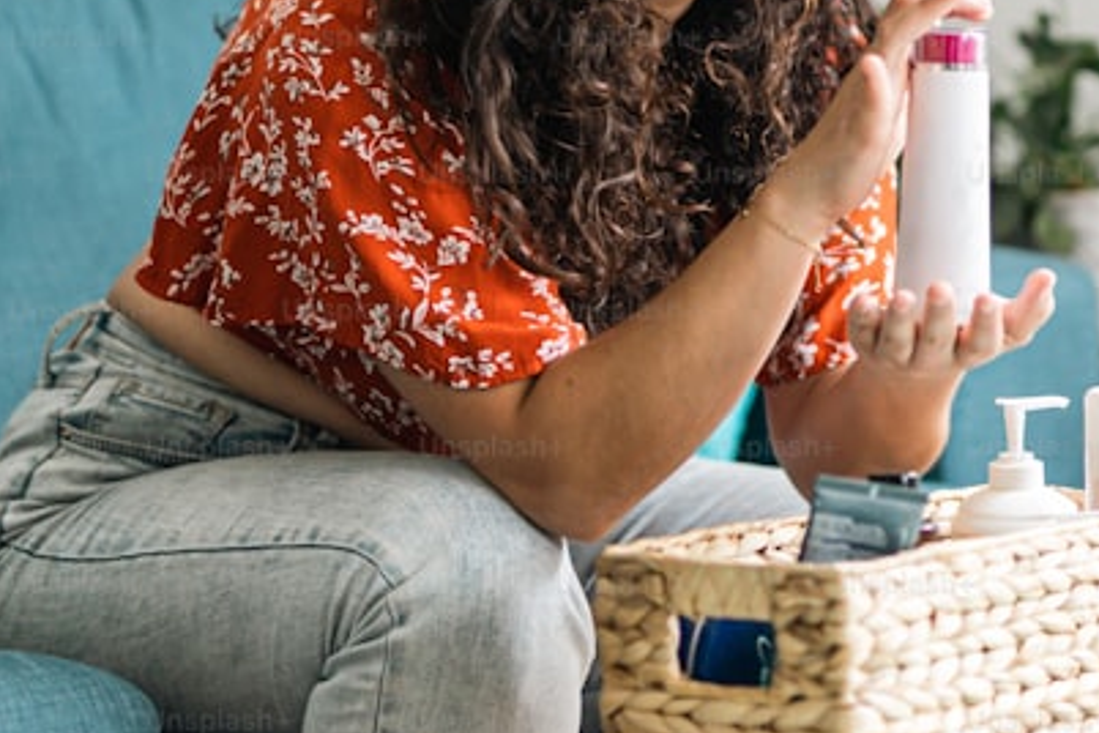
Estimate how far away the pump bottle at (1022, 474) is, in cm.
146.8
